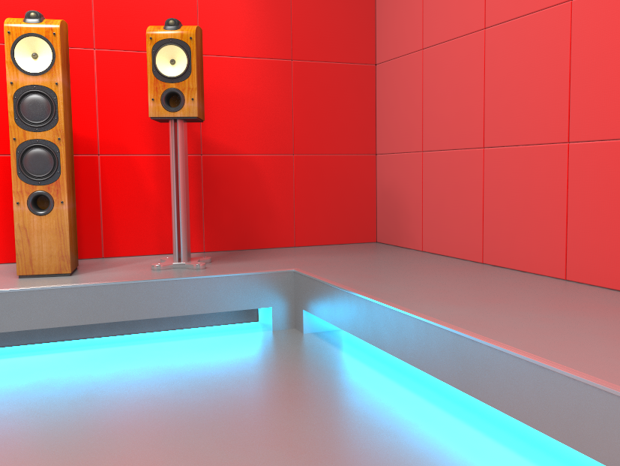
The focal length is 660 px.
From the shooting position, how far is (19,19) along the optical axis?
8.59 ft

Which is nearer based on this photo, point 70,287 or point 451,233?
point 70,287

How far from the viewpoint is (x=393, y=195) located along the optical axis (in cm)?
360

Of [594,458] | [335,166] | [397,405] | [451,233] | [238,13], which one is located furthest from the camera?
[335,166]

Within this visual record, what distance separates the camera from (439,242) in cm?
320

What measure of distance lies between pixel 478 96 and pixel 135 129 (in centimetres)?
164

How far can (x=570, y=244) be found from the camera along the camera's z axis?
7.84 feet

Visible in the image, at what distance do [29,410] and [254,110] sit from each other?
2.03m

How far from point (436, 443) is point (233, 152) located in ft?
7.17

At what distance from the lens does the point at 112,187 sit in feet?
10.7

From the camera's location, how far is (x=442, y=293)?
2.21 meters

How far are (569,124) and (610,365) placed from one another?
1243mm

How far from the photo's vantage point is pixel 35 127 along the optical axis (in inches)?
103

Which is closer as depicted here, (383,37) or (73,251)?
(73,251)

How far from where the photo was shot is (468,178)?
116 inches

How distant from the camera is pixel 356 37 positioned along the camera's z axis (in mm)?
3663

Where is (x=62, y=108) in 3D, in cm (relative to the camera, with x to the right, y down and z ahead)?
(-98, -49, 263)

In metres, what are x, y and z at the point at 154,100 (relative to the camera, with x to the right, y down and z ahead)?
(-0.65, -0.55, 2.78)

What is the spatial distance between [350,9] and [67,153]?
1.78 meters

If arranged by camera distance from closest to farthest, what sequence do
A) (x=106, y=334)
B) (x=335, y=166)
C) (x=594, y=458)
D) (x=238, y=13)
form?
(x=594, y=458)
(x=106, y=334)
(x=238, y=13)
(x=335, y=166)

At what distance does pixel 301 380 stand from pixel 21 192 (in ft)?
4.52

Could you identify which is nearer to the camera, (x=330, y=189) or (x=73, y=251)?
(x=73, y=251)

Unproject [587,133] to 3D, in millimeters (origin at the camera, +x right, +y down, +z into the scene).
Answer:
(963, -346, 2294)
